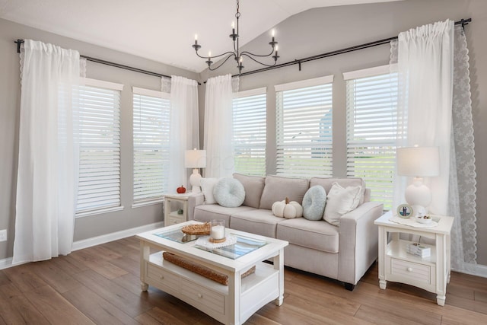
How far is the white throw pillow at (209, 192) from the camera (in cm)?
390.0
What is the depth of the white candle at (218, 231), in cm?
230.1
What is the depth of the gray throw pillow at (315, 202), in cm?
296.9
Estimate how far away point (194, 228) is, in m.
2.494
